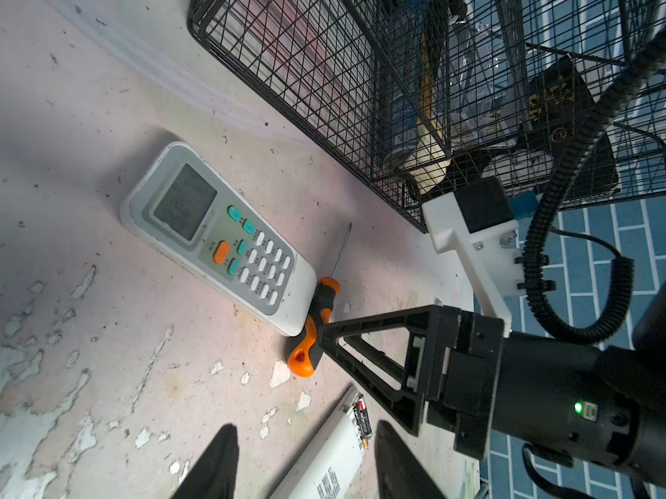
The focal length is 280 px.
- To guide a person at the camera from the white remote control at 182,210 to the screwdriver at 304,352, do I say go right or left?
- right
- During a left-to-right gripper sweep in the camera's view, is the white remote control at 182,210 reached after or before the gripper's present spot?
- before
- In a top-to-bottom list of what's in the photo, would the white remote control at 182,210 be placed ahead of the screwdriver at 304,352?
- yes
